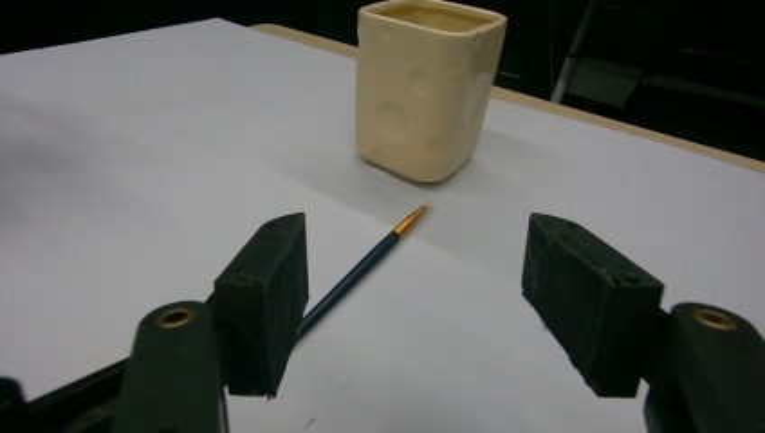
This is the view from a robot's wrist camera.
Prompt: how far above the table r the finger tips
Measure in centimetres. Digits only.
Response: 8.9

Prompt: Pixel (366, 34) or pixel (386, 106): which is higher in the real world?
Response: pixel (366, 34)

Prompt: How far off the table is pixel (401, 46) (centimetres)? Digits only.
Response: 9.5

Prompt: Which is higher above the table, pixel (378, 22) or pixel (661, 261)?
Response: pixel (378, 22)

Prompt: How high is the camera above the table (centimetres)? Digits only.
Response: 16.4

